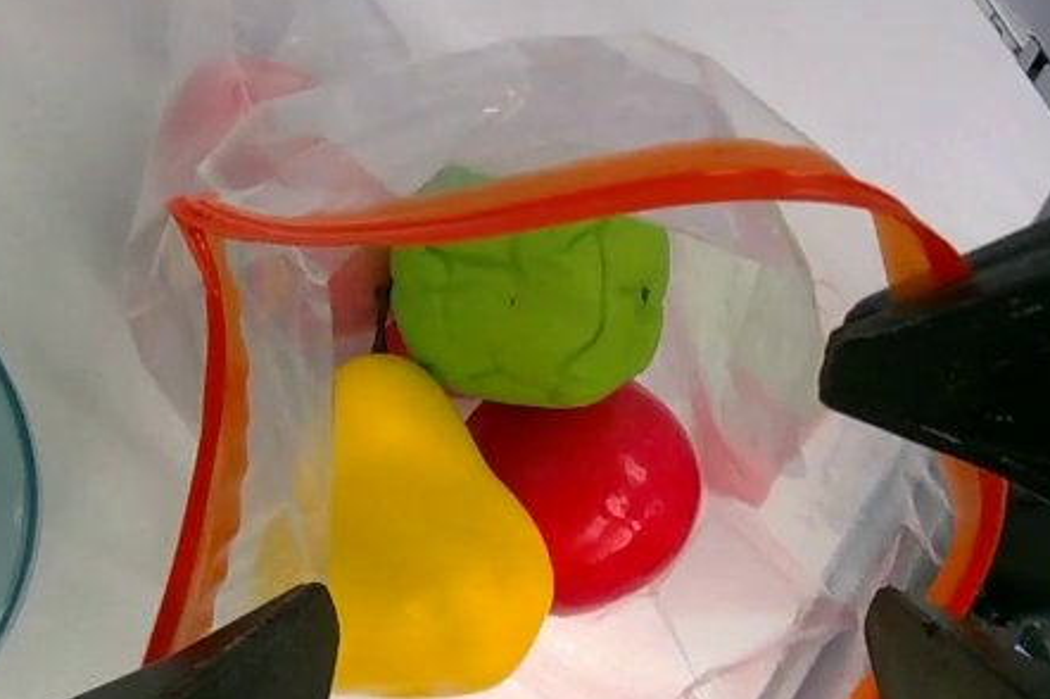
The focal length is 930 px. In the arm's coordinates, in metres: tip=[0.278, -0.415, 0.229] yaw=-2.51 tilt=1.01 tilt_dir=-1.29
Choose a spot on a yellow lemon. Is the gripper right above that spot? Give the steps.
Yellow lemon: pixel (428, 538)
Going straight down, the gripper lands at: (447, 584)
Gap right in the picture ≈ -0.005 m
Gap up in the picture ≈ 0.011 m
Picture right, in the arm's axes = (cos(yaw), sin(yaw)) = (cos(-2.51), sin(-2.51)) = (-0.807, -0.590)
Picture up, in the arm's axes = (-sin(yaw), cos(yaw)) = (0.590, -0.807)
Move = gap right · picture right + gap up · picture up = -0.005 · (-0.807, -0.590) + 0.011 · (0.590, -0.807) = (0.011, -0.006) m
Target = tip + move = (0.278, -0.415) + (0.011, -0.006) = (0.289, -0.421) m
Length of the move = √(0.011² + (-0.006)²) = 0.013 m
Lined up (within 0.02 m)? 0.013 < 0.02, so yes
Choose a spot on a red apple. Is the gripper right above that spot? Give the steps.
Red apple: pixel (595, 488)
Going straight down, the gripper lands at: (447, 584)
Gap right in the picture ≈ 0.051 m
Gap up in the picture ≈ 0.026 m
Picture right, in the arm's axes = (cos(yaw), sin(yaw)) = (cos(-2.51), sin(-2.51)) = (-0.807, -0.590)
Picture up, in the arm's axes = (-sin(yaw), cos(yaw)) = (0.590, -0.807)
Move = gap right · picture right + gap up · picture up = 0.051 · (-0.807, -0.590) + 0.026 · (0.590, -0.807) = (-0.026, -0.051) m
Target = tip + move = (0.278, -0.415) + (-0.026, -0.051) = (0.252, -0.466) m
Length of the move = √((-0.026)² + (-0.051)²) = 0.057 m
Lined up (within 0.02 m)? 0.057 ≥ 0.02, so no
